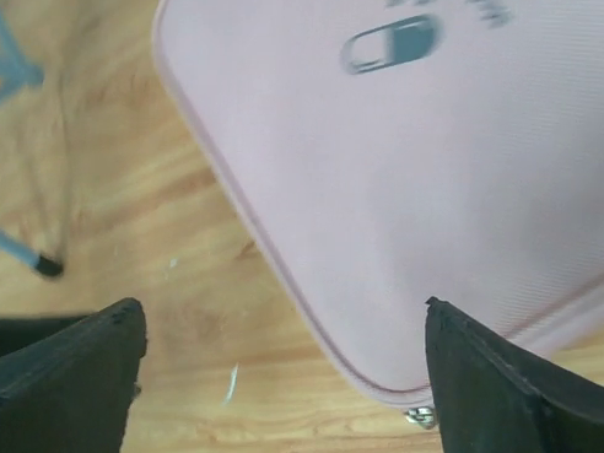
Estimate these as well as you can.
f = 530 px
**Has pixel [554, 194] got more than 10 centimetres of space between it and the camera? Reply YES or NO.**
YES

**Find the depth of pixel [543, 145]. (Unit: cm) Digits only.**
17.9

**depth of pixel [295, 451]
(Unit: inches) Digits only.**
13.8

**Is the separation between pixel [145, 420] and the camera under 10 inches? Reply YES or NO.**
NO

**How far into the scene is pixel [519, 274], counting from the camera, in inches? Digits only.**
7.1

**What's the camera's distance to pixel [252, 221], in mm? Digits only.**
248

